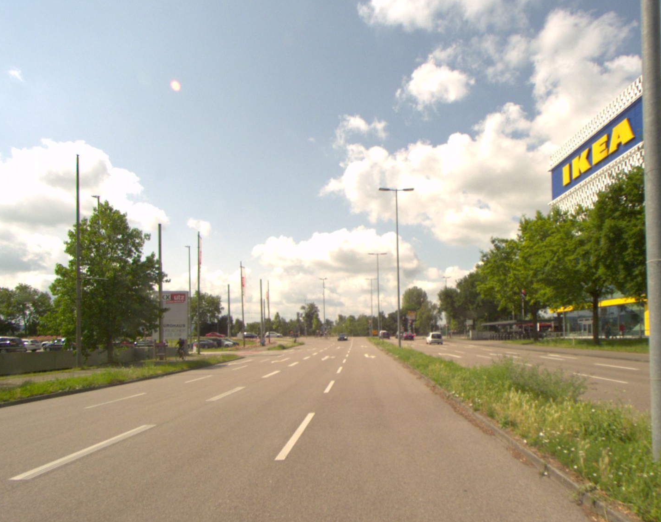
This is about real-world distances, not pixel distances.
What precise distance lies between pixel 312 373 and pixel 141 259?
51.4 feet

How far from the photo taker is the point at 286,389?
1324 centimetres

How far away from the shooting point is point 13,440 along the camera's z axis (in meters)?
7.66

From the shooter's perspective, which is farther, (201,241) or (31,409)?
(201,241)

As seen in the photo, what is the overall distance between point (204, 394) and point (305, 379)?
403 cm

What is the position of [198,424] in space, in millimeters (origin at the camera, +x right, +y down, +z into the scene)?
(-2652, 3310, 8288)

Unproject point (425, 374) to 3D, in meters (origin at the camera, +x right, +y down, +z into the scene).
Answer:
(3.17, 3.76, 13.29)

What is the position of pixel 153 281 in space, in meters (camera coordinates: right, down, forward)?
(-11.09, 1.46, 27.76)

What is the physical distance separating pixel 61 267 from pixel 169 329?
42.7ft

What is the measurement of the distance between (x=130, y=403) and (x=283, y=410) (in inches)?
207

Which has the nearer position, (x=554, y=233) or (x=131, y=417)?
(x=131, y=417)

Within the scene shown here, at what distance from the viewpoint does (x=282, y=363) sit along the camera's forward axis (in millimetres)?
25637

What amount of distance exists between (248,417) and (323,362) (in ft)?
53.0

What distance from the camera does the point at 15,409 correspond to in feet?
38.7

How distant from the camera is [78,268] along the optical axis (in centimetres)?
2345

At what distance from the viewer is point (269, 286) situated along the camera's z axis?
72.4 m

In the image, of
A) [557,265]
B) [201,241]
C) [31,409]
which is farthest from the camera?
[201,241]

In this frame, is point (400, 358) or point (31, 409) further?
point (400, 358)

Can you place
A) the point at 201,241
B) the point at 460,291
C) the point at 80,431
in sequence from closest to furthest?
1. the point at 80,431
2. the point at 201,241
3. the point at 460,291

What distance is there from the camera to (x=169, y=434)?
24.2ft

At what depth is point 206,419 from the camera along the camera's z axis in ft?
28.5

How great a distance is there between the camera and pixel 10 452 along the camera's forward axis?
265 inches

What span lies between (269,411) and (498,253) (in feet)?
143
